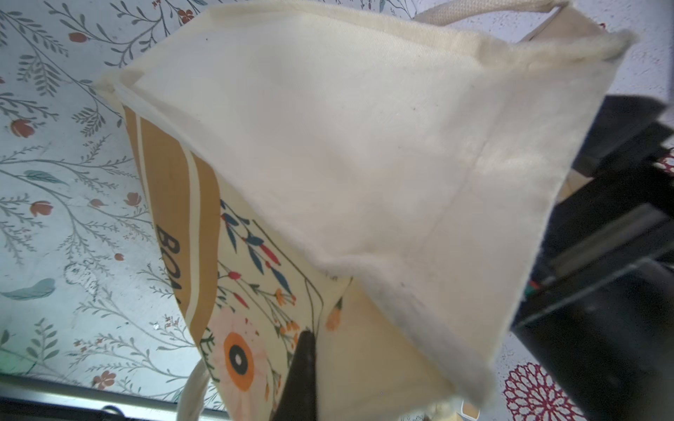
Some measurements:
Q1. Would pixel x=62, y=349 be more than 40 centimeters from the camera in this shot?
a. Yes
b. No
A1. b.

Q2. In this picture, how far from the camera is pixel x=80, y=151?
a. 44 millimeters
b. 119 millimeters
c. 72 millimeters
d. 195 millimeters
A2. d.

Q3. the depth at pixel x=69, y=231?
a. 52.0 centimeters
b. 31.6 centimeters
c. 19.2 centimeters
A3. c.

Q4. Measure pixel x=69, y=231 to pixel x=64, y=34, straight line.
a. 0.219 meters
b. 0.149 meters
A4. b.

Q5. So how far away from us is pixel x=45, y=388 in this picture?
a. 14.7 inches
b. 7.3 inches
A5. b.

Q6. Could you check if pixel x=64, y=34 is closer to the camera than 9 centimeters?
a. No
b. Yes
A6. a.

